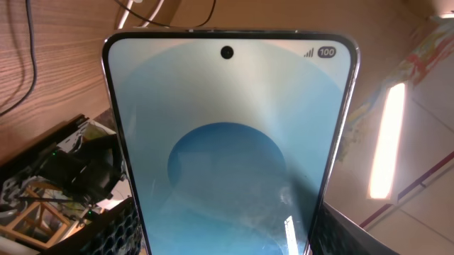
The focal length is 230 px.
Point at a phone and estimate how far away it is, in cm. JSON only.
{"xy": [230, 98], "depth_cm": 6.8}
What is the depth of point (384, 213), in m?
2.867
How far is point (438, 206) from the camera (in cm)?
264.6
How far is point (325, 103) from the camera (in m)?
0.069
